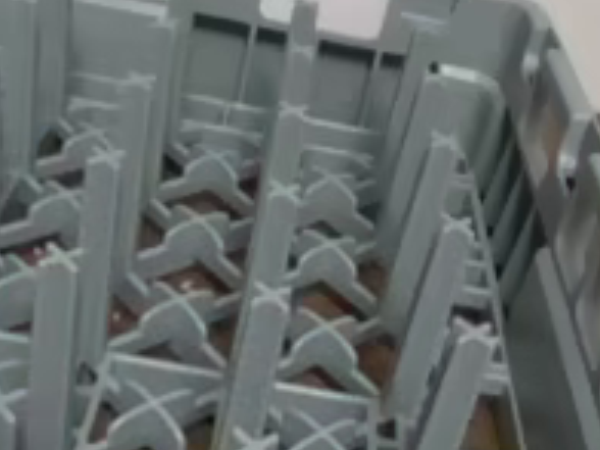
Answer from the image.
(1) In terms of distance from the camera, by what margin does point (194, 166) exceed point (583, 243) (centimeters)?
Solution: Roughly 11.0 cm.
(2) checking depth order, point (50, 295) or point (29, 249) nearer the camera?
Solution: It looks like point (50, 295) is nearer.
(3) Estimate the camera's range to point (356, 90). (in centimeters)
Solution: Roughly 51.1 cm from the viewpoint.
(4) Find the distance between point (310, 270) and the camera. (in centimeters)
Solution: The depth is 40.2 cm.
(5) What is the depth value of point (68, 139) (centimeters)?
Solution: Looks like 46.2 cm.
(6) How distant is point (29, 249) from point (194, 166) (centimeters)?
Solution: Somewhere around 9.0 cm.
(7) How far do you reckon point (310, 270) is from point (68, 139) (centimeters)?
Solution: They're about 13.9 cm apart.
